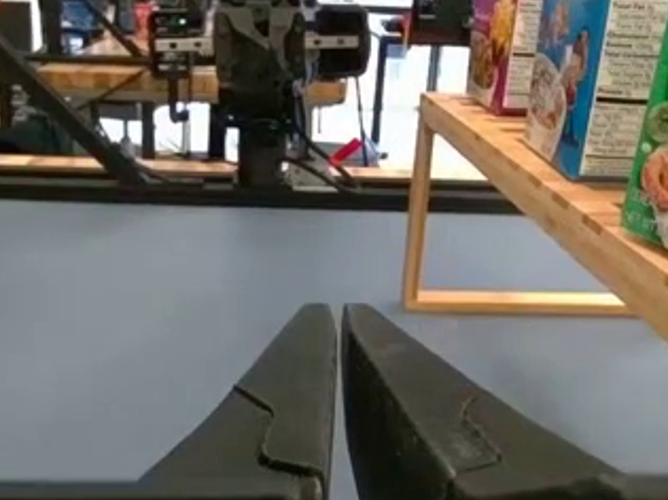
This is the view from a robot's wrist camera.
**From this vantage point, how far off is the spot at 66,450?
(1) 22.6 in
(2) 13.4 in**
(2) 13.4 in

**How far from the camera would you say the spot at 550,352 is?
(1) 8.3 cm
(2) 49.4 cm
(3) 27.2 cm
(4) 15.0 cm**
(2) 49.4 cm

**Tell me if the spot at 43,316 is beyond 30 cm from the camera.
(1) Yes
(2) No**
(1) Yes

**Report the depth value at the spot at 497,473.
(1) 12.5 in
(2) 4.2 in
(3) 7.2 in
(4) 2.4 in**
(4) 2.4 in

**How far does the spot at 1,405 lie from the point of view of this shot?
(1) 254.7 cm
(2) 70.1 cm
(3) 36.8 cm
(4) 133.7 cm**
(3) 36.8 cm

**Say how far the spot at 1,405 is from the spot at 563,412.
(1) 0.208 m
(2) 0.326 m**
(2) 0.326 m

